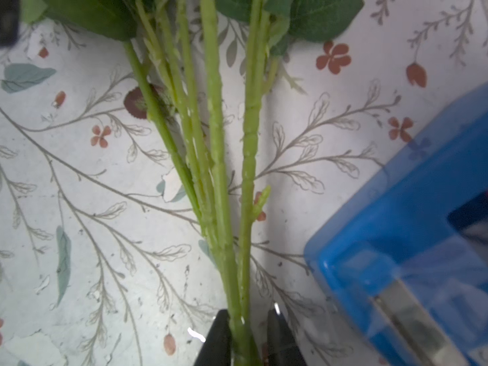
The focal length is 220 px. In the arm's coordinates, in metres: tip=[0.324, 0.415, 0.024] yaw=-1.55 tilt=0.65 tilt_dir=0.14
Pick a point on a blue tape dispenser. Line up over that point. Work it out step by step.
Blue tape dispenser: at (396, 251)
Where the gripper would land: (251, 324)
Error right in the image ≈ 0.049 m
Error up in the image ≈ 0.030 m
Image right, in the arm's axes = (cos(yaw), sin(yaw)) = (cos(-1.55), sin(-1.55)) = (0.021, -1.000)
Image up, in the arm's axes = (-sin(yaw), cos(yaw)) = (1.000, 0.021)
Move = error right × image right + error up × image up = 0.049 × (0.021, -1.000) + 0.030 × (1.000, 0.021) = (0.031, -0.048) m
Target = tip + move = (0.324, 0.415) + (0.031, -0.048) = (0.355, 0.367) m
Distance to move = √(0.031² + (-0.048)²) = 0.057 m
Already lined up (within 0.02 m)? 0.057 ≥ 0.02, so no
